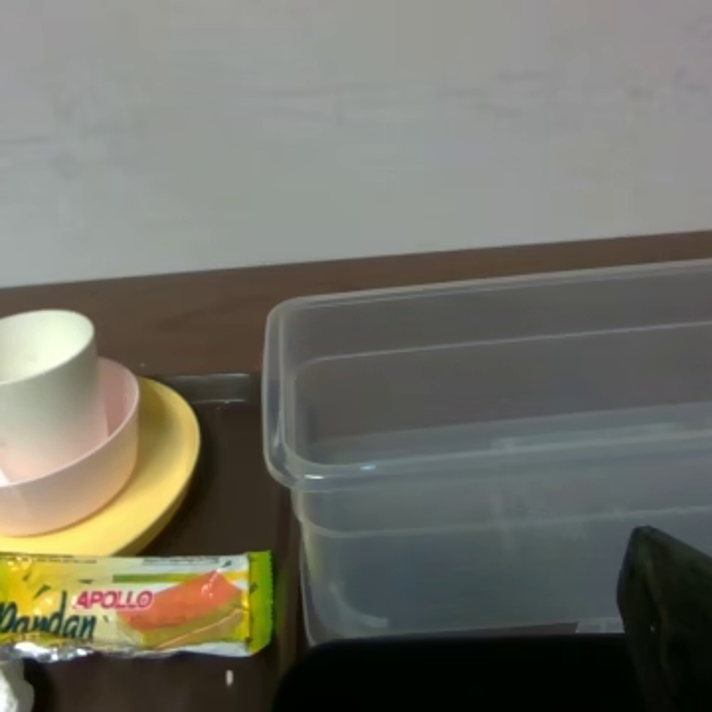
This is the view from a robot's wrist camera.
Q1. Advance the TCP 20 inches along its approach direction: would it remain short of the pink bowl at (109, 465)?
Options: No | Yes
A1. No

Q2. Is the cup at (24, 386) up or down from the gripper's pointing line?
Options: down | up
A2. down

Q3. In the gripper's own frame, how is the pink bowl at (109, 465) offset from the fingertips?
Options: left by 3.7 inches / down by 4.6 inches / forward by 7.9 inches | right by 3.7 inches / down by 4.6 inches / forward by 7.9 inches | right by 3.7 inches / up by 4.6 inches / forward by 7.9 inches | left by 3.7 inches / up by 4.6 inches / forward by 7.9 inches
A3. left by 3.7 inches / down by 4.6 inches / forward by 7.9 inches

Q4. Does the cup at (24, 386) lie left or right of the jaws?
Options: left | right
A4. left

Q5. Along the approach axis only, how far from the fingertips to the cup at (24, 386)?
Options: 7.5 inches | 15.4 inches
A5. 7.5 inches

